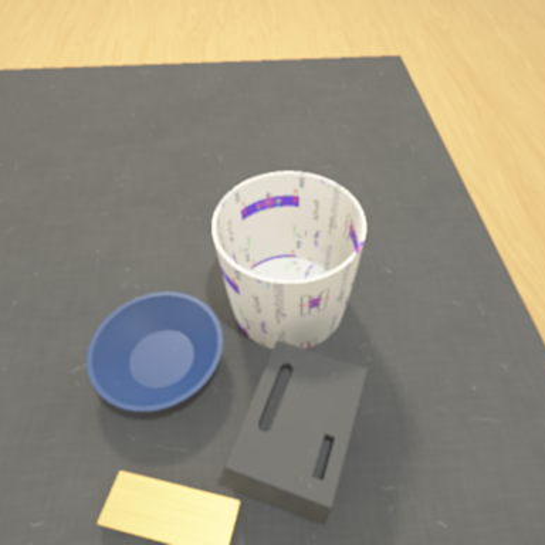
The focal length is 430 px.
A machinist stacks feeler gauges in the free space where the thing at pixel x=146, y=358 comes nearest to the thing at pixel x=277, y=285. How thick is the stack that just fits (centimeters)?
~1.3 cm
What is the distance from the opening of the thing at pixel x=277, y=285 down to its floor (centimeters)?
~8.1 cm
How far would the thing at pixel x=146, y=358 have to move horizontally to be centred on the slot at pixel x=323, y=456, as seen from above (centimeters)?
~12.4 cm
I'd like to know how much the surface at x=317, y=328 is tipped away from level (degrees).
~86°
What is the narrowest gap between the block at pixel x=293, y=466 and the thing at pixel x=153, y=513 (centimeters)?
~0.5 cm
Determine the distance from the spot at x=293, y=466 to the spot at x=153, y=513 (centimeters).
~8.5 cm
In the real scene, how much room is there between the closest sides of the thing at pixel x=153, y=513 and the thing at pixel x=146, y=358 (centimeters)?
~3.3 cm
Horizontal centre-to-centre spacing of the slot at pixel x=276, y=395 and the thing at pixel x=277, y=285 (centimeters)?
~9.2 cm
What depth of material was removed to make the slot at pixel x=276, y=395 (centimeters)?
~0.7 cm
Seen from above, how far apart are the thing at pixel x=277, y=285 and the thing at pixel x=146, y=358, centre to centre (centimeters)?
~9.6 cm
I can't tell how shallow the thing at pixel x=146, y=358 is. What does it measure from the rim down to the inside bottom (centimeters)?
~1.6 cm
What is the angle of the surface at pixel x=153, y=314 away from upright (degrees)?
~49°
